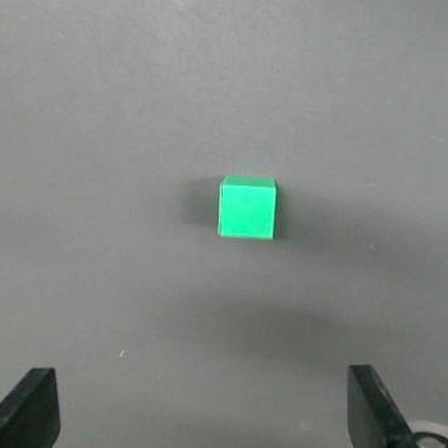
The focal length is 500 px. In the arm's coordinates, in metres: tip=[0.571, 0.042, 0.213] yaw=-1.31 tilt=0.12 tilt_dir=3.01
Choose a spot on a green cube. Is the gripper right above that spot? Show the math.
Green cube: at (247, 209)
Spot straight below the gripper: (234, 239)
Gap right in the picture ≈ 0.010 m
Gap up in the picture ≈ 0.029 m
Picture right, in the arm's axes = (cos(yaw), sin(yaw)) = (cos(-1.31), sin(-1.31)) = (0.258, -0.966)
Picture up, in the arm's axes = (-sin(yaw), cos(yaw)) = (0.966, 0.258)
Move = gap right × picture right + gap up × picture up = 0.010 × (0.258, -0.966) + 0.029 × (0.966, 0.258) = (0.031, -0.002) m
Target = tip + move = (0.571, 0.042) + (0.031, -0.002) = (0.602, 0.040) m
Length of the move = √(0.031² + (-0.002)²) = 0.031 m
Lined up (within 0.02 m)? 0.031 ≥ 0.02, so no
